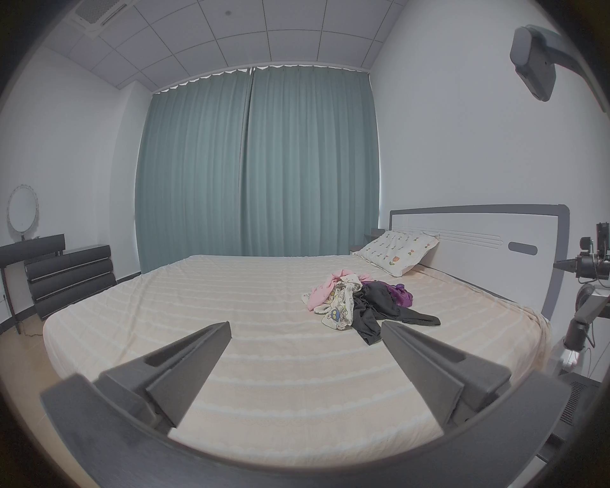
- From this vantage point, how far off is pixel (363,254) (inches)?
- 57.0 in
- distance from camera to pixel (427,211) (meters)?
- 1.051 m
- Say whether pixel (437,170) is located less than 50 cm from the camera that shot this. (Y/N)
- N
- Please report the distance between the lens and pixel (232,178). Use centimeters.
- 174.9 cm
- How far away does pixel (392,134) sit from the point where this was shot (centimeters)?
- 142.6 cm
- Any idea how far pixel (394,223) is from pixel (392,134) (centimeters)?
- 96.6 cm
